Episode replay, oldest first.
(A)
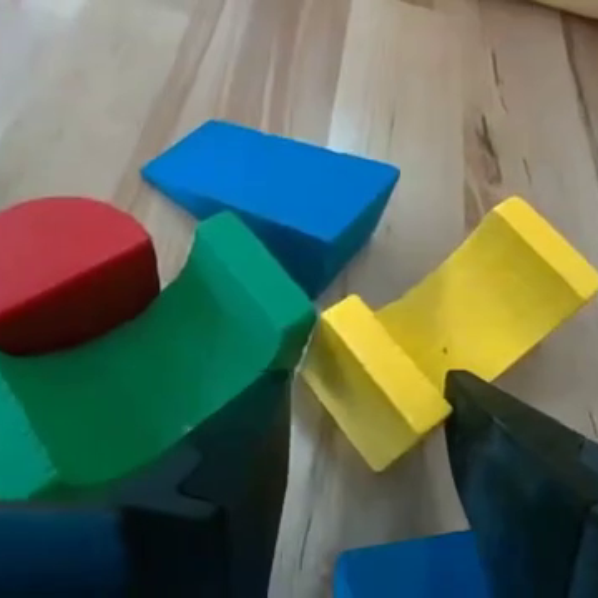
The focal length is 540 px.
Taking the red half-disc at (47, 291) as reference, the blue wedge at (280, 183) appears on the right side in the photo.
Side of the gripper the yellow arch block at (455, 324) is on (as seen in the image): right
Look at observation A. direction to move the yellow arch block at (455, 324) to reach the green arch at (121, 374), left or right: left
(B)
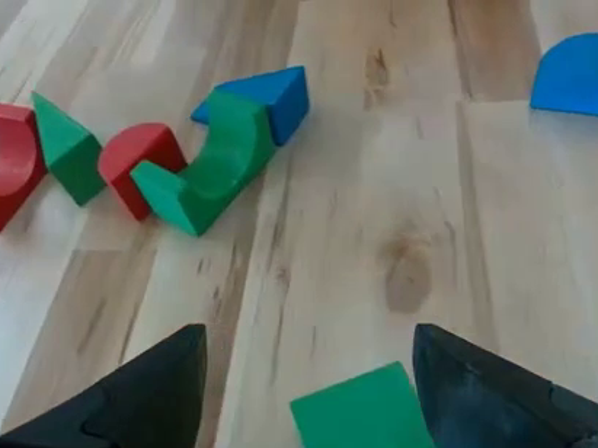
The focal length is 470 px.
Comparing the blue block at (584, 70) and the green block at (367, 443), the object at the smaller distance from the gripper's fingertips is the green block.
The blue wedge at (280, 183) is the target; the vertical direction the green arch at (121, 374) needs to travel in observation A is up.
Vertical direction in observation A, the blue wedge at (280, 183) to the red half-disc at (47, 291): down.
